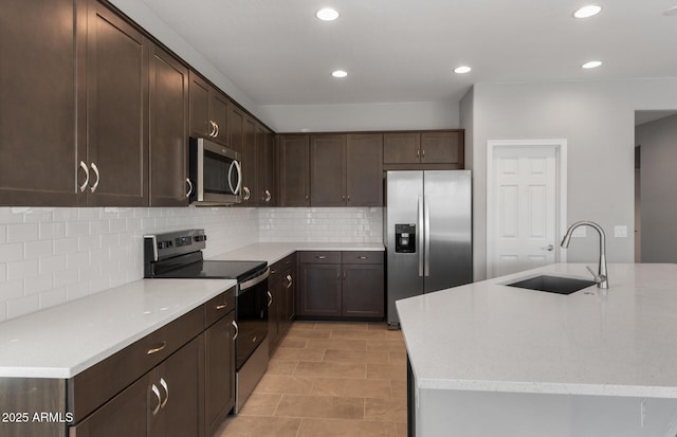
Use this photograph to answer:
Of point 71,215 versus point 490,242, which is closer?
point 71,215

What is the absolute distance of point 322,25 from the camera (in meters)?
2.68

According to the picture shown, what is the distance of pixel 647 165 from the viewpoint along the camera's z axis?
16.5ft

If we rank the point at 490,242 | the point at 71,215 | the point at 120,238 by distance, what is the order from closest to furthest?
the point at 71,215
the point at 120,238
the point at 490,242

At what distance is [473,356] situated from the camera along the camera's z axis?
1223 millimetres

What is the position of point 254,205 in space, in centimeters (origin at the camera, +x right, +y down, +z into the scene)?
(-85, -13, 386)

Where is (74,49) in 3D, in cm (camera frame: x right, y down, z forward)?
(-103, -66, 149)

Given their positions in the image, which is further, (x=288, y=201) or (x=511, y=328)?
(x=288, y=201)

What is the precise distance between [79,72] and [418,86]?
3.29 metres

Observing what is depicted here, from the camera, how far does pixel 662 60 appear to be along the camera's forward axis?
11.1ft

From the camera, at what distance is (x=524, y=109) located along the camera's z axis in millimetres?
3941

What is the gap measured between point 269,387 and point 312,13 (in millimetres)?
2652

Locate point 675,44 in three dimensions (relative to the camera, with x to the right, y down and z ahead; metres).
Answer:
(2.69, -1.38, 3.06)

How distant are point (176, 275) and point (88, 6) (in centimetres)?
157

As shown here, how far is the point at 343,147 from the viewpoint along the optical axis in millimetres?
4578

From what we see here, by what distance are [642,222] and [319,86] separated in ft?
15.0

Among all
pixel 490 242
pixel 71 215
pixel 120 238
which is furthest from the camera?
pixel 490 242

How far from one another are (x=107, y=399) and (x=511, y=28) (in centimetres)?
316

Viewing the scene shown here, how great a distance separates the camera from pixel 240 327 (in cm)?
248

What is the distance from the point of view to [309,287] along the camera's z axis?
439 centimetres

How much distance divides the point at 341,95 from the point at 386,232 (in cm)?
168

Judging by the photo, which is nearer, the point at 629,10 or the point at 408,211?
the point at 629,10

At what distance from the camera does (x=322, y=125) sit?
193 inches
